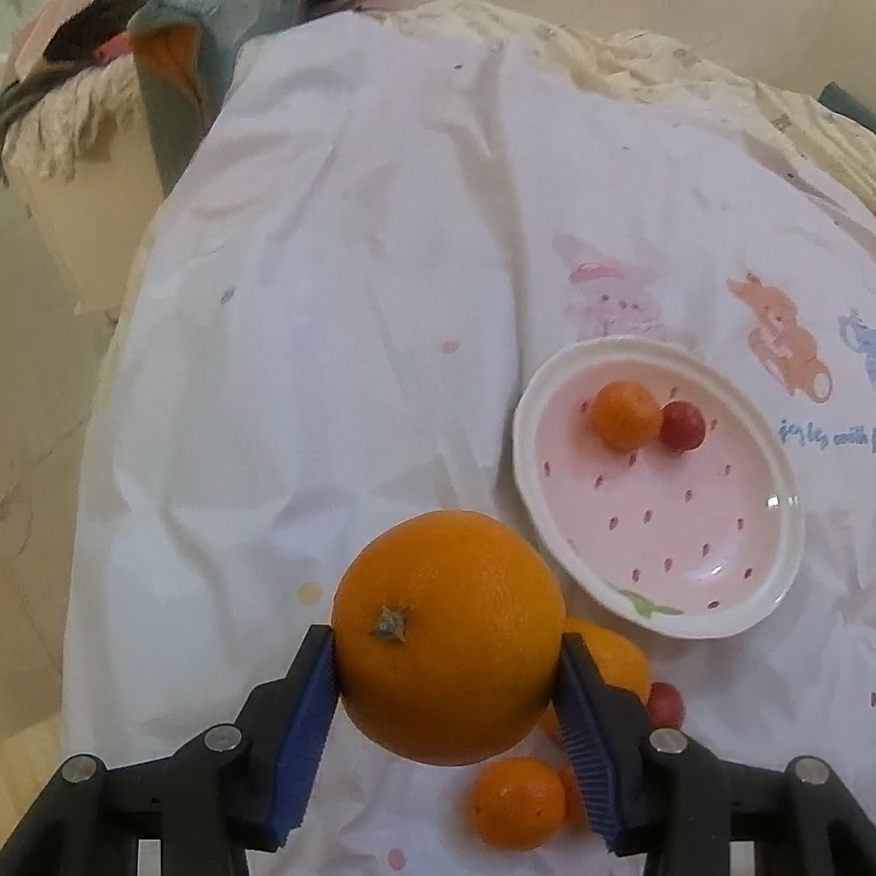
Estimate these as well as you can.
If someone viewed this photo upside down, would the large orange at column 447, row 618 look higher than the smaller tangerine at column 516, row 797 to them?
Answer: no
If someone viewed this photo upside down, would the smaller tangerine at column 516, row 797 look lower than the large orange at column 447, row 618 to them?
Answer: no
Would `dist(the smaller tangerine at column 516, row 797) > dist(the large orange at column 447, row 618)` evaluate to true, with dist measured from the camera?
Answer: yes
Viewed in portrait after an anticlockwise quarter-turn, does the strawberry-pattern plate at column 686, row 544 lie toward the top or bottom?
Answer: top
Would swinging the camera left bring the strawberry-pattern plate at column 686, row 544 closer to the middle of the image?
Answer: no
